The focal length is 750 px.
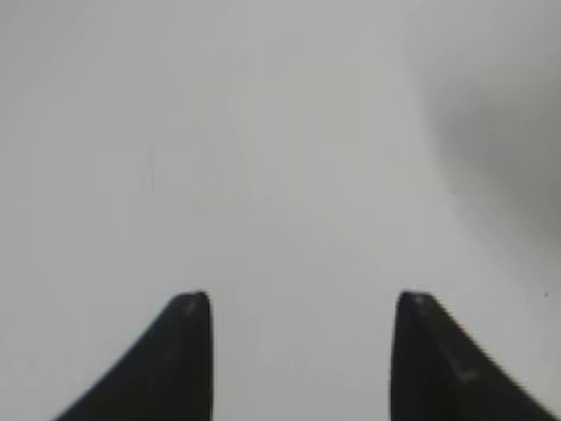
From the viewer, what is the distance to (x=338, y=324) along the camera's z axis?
1.342ft

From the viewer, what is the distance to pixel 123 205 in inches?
17.71

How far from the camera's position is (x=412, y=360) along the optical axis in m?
0.104

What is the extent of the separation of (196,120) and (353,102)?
0.108 meters

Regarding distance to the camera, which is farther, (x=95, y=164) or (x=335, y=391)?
(x=95, y=164)

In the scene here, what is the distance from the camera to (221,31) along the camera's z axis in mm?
550

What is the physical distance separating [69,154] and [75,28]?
0.125 m

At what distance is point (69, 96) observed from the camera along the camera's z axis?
0.503 m

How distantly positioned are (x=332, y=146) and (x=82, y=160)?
15.9 centimetres

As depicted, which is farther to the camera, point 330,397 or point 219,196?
point 219,196

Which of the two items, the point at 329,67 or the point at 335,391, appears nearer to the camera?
the point at 335,391

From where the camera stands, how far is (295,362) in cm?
39.5

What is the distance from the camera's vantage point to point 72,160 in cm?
47.0

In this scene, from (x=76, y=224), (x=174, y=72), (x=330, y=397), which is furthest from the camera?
(x=174, y=72)

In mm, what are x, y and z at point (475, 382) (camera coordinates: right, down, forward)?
(23, 20, 91)

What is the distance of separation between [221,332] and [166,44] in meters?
0.235

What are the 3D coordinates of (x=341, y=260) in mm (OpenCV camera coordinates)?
(35, 29, 433)

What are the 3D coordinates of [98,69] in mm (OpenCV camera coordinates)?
(-128, -99, 520)

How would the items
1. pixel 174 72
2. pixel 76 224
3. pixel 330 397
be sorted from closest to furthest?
pixel 330 397 < pixel 76 224 < pixel 174 72

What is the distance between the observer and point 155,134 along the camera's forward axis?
0.486 m

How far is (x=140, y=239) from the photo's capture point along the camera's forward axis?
437 mm

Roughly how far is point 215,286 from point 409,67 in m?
0.227

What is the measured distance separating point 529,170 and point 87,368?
294 millimetres
